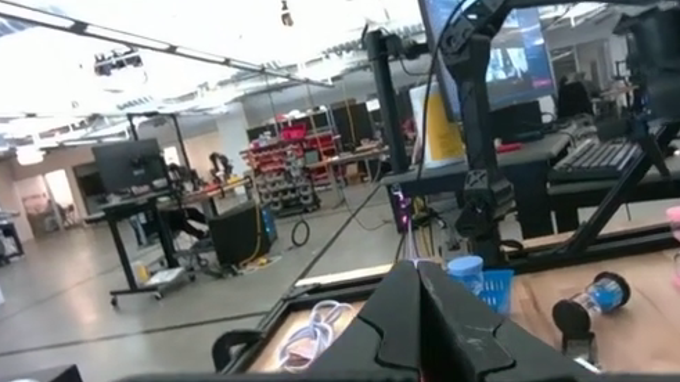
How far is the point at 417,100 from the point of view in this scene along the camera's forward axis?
1.162 m

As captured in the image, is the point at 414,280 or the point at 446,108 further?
the point at 446,108

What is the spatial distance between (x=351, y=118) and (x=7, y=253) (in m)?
4.354

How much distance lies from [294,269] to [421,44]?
309.0 centimetres

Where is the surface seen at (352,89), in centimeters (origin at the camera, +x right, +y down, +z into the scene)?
(16.2, -121.7, 541.2)

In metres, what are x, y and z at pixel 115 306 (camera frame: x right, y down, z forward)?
(-2.046, 1.064, 4.264)

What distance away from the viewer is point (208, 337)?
303.6 centimetres

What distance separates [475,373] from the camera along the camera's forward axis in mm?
61

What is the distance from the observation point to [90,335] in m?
3.654

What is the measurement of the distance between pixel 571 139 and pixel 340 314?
0.913 m

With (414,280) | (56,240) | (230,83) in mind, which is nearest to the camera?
(414,280)

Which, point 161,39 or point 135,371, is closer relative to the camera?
point 135,371

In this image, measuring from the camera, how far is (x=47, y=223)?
5.774 meters

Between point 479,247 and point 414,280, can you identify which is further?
point 479,247

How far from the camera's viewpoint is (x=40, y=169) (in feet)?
18.581

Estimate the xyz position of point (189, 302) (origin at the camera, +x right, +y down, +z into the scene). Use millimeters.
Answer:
(-1263, 943, 3880)

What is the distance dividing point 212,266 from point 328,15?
9.799 ft

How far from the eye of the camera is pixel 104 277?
5284 mm

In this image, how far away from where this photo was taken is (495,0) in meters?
0.623

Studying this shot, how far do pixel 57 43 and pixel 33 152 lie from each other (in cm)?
127.7

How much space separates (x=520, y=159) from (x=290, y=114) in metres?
4.655

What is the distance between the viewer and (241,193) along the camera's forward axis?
551.4cm

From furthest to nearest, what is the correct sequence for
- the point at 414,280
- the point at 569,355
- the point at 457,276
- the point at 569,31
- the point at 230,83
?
the point at 230,83 → the point at 569,31 → the point at 457,276 → the point at 569,355 → the point at 414,280
